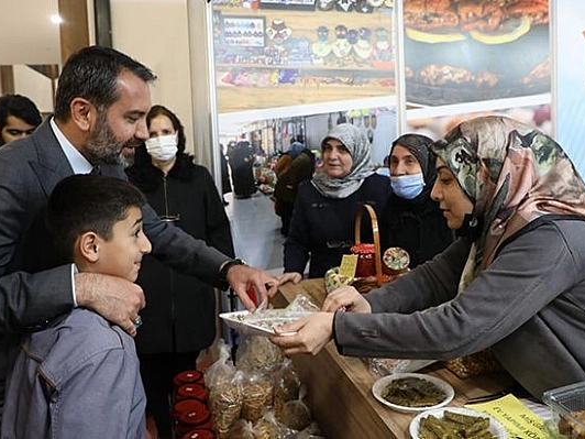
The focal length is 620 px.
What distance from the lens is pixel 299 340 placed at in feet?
4.31

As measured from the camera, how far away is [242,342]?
2042 mm

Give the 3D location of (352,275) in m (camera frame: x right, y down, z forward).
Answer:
(0.19, 0.17, 1.91)

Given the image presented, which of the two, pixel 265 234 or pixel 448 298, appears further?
pixel 265 234

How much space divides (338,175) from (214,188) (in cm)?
58

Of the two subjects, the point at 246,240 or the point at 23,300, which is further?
the point at 246,240

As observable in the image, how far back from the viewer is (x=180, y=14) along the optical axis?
11.1 feet

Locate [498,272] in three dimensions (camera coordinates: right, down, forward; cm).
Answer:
(41, 11, 123)

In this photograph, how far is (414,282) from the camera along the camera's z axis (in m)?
1.66

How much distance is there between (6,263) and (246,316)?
58 cm

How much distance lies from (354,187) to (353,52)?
88 cm

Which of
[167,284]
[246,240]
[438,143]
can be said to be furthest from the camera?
[246,240]

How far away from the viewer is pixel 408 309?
1.63 meters

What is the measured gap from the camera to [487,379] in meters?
1.40

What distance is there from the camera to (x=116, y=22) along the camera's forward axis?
11.2ft

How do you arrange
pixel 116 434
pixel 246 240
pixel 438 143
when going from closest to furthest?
pixel 116 434 < pixel 438 143 < pixel 246 240

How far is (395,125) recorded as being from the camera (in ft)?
11.0

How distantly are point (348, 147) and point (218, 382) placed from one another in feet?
4.61

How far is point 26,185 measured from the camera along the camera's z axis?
4.48 feet

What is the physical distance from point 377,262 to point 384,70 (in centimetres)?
173

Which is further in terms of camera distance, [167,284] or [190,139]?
[190,139]

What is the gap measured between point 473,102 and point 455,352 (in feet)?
8.39

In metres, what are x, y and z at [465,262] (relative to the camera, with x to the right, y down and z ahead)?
(0.46, 0.11, 1.64)
